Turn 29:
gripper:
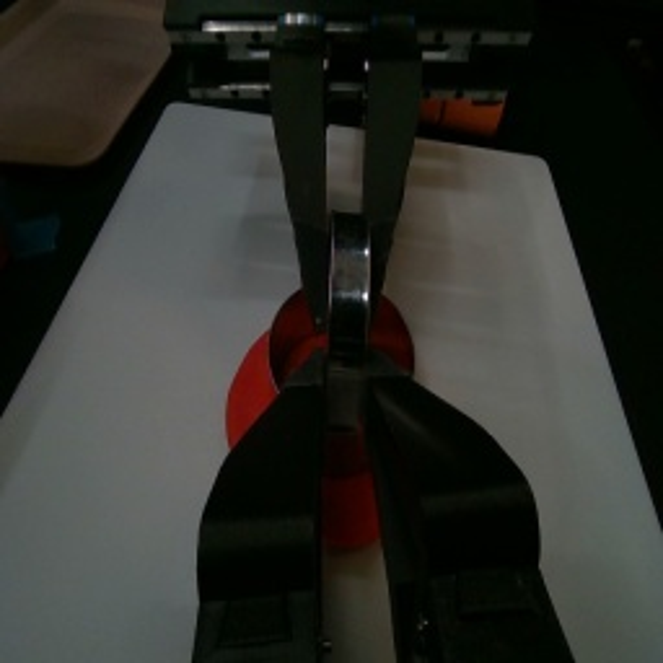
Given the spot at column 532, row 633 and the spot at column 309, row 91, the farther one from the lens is the spot at column 309, row 91.
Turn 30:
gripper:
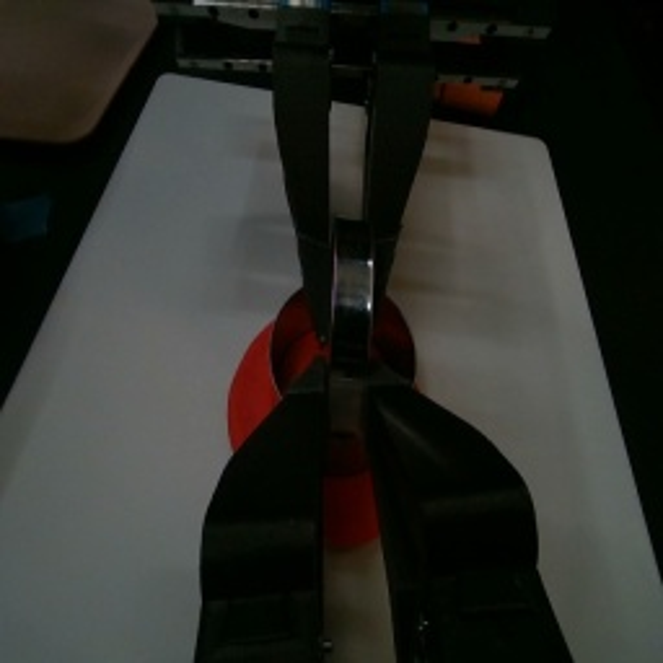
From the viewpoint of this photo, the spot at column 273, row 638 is 66 millimeters away.
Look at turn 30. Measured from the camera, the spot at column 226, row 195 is 195 millimeters away.
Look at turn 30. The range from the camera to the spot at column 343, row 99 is 234 millimeters.
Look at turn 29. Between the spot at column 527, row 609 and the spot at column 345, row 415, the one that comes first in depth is the spot at column 527, row 609.
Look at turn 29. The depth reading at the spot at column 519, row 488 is 75 millimeters.
